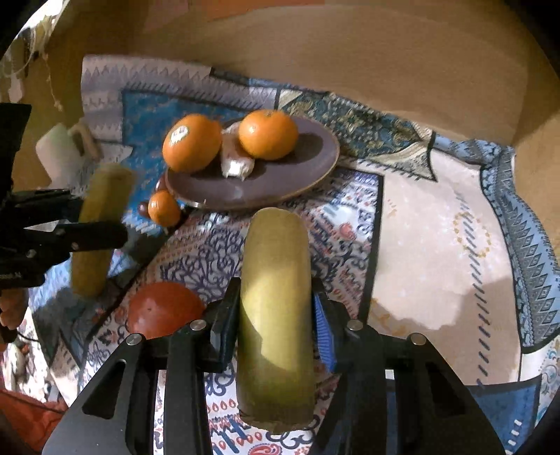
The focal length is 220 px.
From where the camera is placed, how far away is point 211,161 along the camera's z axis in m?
0.229

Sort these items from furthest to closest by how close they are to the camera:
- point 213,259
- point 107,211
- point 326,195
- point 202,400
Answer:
point 326,195 → point 213,259 → point 107,211 → point 202,400

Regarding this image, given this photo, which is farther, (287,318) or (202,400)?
(287,318)

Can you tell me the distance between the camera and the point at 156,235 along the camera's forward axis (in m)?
0.180

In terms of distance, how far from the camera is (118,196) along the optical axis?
11.8 centimetres

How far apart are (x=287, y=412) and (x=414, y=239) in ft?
0.512

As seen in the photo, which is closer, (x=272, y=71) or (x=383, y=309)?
(x=383, y=309)

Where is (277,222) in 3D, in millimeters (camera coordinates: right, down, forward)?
(2, -5, 114)

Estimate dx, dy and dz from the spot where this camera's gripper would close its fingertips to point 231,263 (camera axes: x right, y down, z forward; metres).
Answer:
(-0.031, -0.014, 0.022)

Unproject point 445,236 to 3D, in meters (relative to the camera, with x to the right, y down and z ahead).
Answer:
(0.153, 0.004, 0.149)

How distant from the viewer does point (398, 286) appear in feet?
0.422

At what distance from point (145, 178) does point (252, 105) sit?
199 millimetres

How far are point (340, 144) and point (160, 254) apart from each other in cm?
24.6

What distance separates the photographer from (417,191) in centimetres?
18.6

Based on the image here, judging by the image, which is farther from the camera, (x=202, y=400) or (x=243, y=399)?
(x=243, y=399)

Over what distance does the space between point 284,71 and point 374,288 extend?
12.69 inches

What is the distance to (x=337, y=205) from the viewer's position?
18.0 centimetres

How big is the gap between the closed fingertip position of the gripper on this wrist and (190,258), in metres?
0.074

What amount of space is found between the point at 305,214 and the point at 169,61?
0.990ft

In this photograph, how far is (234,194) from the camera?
197 mm

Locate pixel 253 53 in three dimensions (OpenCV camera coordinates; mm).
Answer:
(-33, -285, 258)

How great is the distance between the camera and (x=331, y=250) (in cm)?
15.5

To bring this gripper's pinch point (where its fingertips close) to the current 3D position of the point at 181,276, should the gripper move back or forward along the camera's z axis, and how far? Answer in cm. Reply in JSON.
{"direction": "forward", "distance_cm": 2.0}

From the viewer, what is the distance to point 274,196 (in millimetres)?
179

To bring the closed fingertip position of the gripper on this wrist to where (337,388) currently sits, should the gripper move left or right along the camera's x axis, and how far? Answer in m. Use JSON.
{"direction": "right", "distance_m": 0.032}

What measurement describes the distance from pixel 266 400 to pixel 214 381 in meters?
0.050

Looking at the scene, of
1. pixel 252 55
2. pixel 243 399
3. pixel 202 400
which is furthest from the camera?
pixel 252 55
